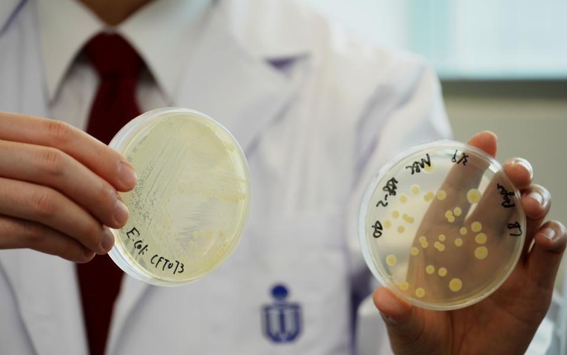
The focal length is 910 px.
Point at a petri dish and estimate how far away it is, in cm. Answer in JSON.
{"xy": [179, 196], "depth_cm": 47.4}
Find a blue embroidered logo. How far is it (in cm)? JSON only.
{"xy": [281, 317], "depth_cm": 60.7}
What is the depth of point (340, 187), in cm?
63.8
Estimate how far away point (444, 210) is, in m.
0.477
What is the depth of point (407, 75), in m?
0.662
